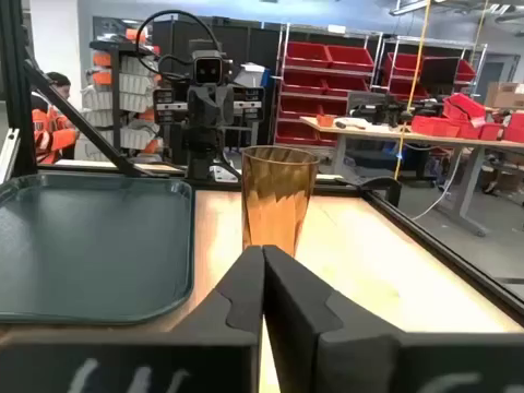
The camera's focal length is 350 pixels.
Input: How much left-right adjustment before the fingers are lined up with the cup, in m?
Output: 0.048 right
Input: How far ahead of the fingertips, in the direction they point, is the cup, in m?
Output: 0.263
